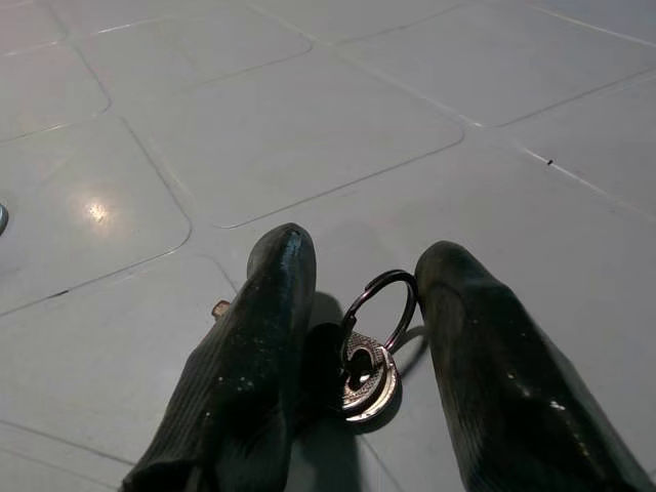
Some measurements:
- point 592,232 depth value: 0.12 m
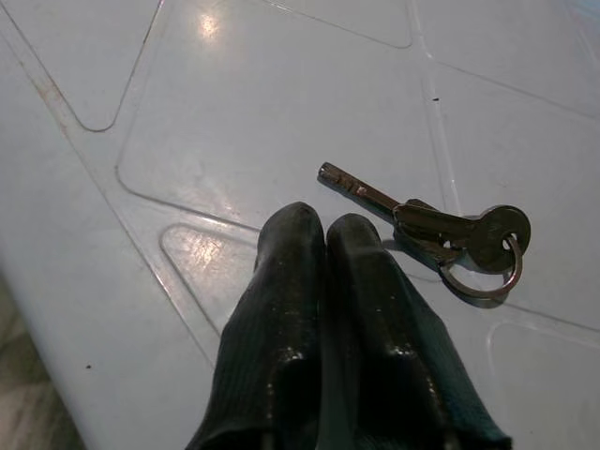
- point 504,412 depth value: 0.10 m
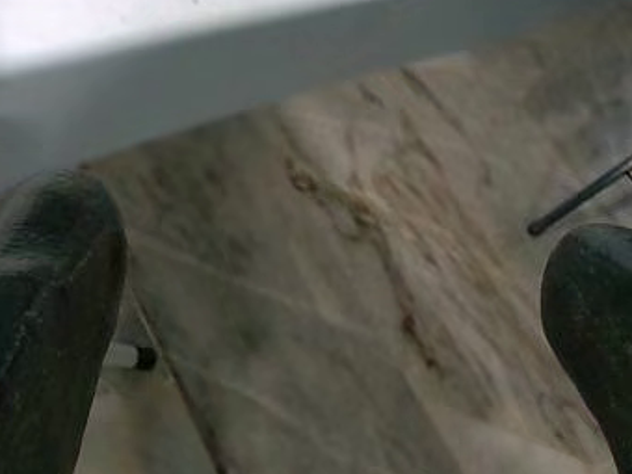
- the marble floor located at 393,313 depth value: 1.10 m
